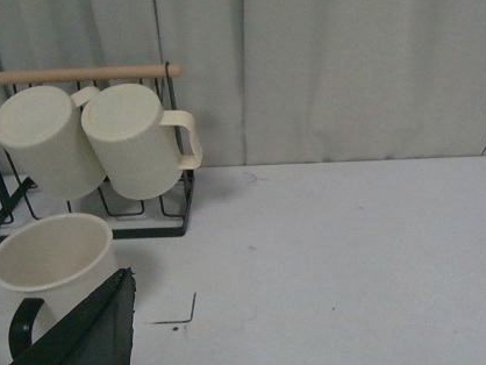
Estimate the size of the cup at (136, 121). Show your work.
Actual size: about 11.6 cm
Opposite edges: (118, 85), (170, 186)
Apparent size = sqrt((170 - 118)^2 + (186 - 85)^2) = 114 px
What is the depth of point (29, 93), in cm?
44.2
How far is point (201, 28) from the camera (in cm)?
51.8
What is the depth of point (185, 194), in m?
0.570
